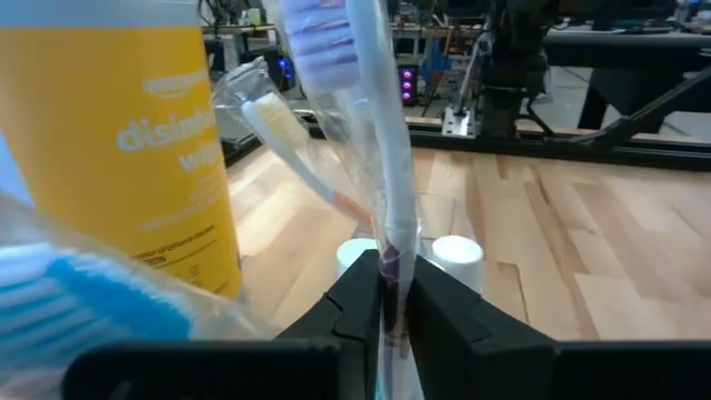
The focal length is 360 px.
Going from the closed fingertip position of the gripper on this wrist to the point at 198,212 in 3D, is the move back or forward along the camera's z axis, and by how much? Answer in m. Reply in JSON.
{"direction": "forward", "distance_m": 0.056}

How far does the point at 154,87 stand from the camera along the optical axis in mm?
138

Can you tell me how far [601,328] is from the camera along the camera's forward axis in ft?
0.83

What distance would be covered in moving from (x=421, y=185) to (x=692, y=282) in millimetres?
272

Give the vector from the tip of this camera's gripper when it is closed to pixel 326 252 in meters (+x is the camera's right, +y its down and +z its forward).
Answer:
(-0.039, 0.025, 0.216)

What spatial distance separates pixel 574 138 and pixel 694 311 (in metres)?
0.31

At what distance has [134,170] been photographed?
0.14 m

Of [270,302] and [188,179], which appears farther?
[270,302]

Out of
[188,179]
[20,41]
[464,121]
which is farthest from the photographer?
[464,121]

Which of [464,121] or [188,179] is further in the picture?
[464,121]

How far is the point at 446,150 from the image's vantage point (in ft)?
1.84

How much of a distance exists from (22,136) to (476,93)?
1.677 feet

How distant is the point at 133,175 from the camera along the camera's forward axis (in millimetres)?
143

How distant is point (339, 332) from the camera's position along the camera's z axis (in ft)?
0.20

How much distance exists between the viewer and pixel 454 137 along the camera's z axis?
1.777 ft

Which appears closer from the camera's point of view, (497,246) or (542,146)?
(497,246)

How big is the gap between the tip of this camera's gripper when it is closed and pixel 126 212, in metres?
0.11

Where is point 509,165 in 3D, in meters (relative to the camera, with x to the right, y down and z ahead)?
(0.216, -0.056, 0.515)

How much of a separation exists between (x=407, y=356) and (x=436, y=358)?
0.072ft

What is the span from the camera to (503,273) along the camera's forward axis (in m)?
0.31

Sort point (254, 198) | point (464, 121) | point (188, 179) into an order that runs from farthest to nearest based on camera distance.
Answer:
point (464, 121), point (254, 198), point (188, 179)

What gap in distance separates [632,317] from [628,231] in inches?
5.39

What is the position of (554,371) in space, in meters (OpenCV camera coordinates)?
(0.020, 0.017, 0.037)

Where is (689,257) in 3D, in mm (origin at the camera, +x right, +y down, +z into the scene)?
(302, 49, 325)

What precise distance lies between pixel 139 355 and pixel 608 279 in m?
0.35

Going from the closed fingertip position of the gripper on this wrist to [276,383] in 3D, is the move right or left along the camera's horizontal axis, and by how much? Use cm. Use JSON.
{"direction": "left", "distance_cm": 1.8}

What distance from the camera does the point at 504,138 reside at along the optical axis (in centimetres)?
52.8
